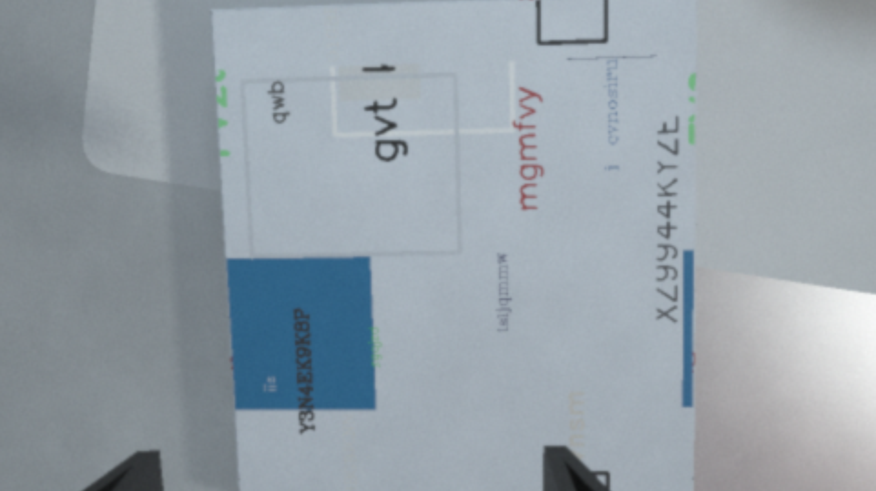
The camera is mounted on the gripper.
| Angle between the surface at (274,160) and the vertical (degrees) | 90° |
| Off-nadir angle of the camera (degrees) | 11° |
